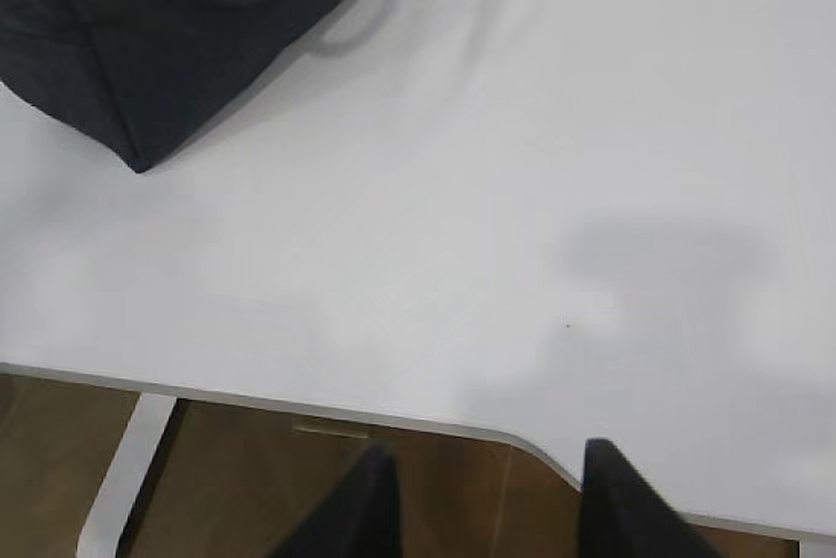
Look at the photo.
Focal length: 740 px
**What left-right shift would put the TCP in line with the lunch bag at <151, 63> (millimetres)?**
Best guess: 170 millimeters to the left.

**What advance is still needed to bring the fingertips level with the lunch bag at <151, 63> (millimetres)?**
330 millimeters.

**As the gripper's camera sees it, which way, up or down, to aim at the lunch bag at <151, 63>?**
Up in the wrist-cam view.

